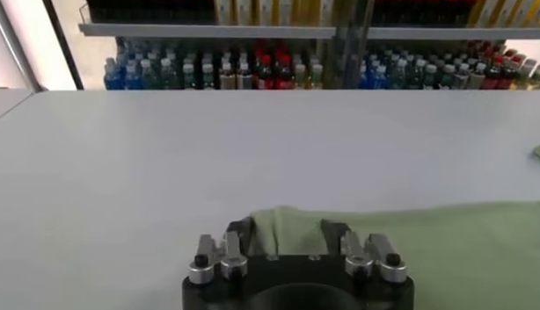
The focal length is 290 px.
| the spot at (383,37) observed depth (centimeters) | 108.5 |
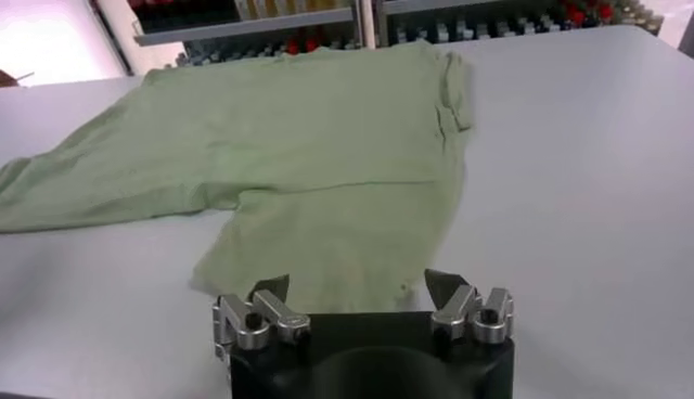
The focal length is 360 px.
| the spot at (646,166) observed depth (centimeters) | 31.2 |
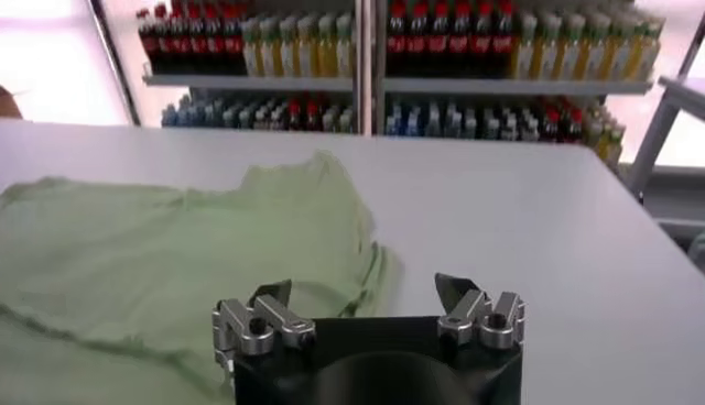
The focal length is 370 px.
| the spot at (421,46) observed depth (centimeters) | 126.7 |
